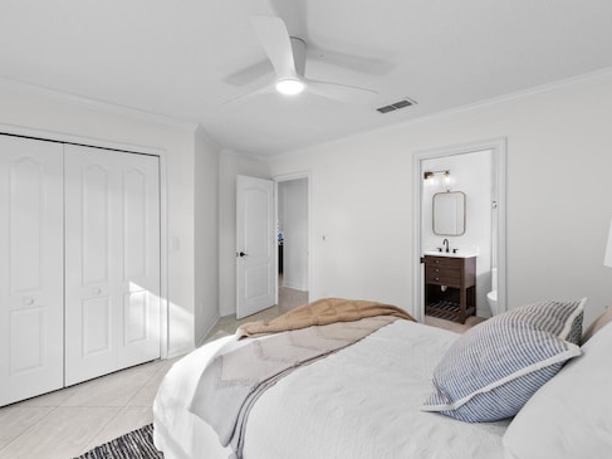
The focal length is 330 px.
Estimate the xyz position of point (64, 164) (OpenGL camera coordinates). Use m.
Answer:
(-1.95, 0.53, -2.60)

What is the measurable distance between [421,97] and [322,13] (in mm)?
1418

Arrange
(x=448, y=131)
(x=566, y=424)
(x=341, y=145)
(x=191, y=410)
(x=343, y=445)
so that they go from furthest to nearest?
1. (x=341, y=145)
2. (x=448, y=131)
3. (x=191, y=410)
4. (x=343, y=445)
5. (x=566, y=424)

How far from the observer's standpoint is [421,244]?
335 centimetres

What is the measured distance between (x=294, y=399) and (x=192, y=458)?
25.7 inches

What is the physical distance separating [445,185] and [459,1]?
369 centimetres

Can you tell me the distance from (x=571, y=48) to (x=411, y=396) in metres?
2.24

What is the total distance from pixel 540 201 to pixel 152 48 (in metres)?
2.99

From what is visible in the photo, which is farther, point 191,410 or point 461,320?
point 461,320

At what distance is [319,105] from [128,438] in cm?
285

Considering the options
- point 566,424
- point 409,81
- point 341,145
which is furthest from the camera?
point 341,145

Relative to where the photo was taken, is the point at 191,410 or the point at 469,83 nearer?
the point at 191,410

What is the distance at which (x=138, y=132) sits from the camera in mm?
3014

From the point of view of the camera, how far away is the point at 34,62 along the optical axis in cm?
208

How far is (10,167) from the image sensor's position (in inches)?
93.1

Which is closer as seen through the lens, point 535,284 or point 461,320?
point 535,284

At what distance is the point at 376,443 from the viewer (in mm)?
962

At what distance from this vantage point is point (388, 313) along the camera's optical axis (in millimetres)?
2335

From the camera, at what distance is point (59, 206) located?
2569 millimetres

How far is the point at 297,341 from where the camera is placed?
5.70 ft

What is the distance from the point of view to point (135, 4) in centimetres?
157

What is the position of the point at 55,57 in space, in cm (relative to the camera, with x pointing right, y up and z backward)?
(-157, 108, -202)

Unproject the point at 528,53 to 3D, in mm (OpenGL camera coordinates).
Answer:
(1376, 1090, -2064)
